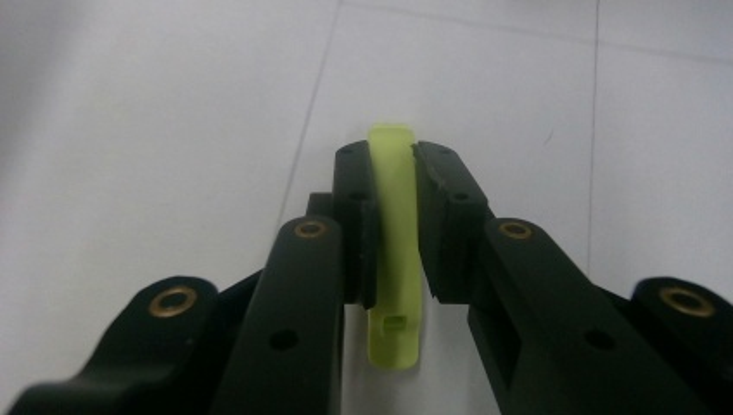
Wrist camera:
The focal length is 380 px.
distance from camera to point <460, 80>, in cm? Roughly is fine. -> About 13 centimetres from the camera.
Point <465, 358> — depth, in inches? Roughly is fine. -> It's about 4 inches away.
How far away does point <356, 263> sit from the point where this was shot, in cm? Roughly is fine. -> Somewhere near 9 centimetres.
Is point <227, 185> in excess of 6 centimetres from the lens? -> Yes.
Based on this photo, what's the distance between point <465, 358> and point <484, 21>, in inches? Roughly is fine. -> Roughly 5 inches in a straight line.
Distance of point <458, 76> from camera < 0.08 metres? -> No.
